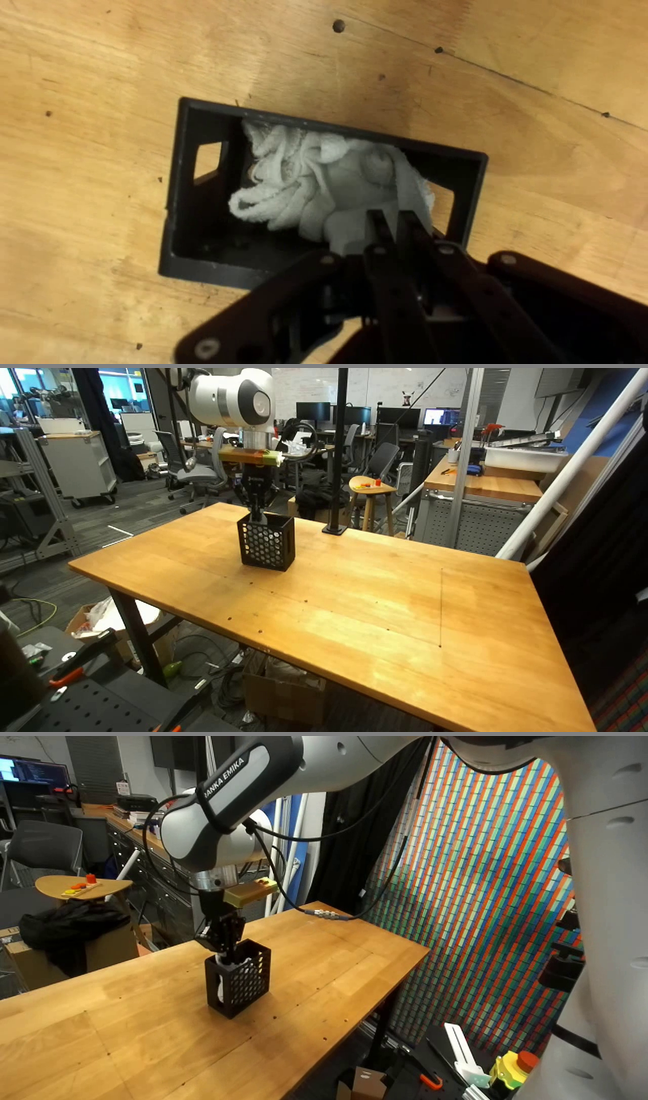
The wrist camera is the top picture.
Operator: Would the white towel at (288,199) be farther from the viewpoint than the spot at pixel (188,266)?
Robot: Yes
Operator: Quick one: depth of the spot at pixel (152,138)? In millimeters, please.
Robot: 284 mm
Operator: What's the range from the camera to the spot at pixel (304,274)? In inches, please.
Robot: 4.4 in
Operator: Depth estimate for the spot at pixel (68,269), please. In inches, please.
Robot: 11.7 in
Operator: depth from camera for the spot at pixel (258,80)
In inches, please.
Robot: 11.0 in
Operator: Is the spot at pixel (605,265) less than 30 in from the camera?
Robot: Yes
